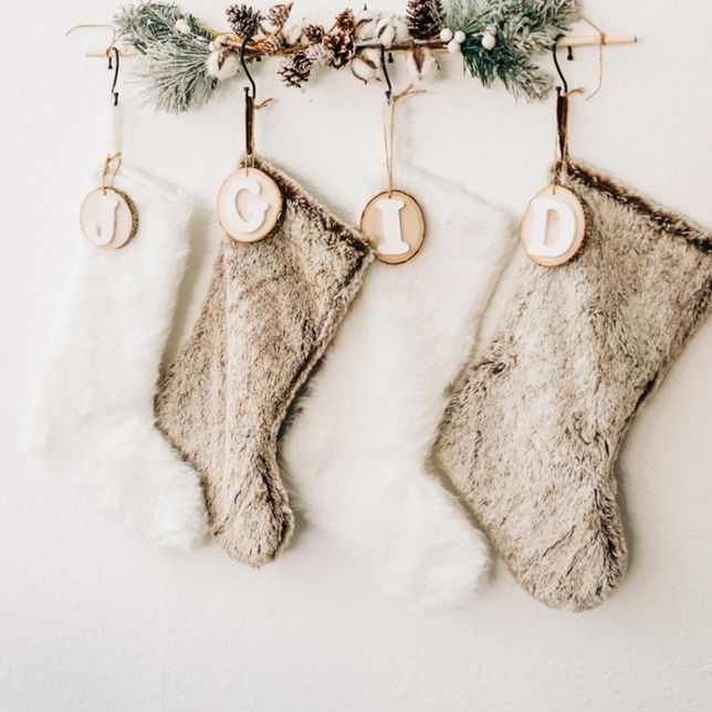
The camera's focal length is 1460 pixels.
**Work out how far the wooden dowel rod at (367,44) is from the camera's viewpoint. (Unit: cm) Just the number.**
187.0

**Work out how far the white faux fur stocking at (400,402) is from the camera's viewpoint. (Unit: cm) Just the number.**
186.3

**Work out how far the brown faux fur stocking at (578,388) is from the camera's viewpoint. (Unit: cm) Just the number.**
180.1

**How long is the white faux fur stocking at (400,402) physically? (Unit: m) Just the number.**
0.521

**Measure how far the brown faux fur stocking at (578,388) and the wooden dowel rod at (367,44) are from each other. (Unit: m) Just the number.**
0.511

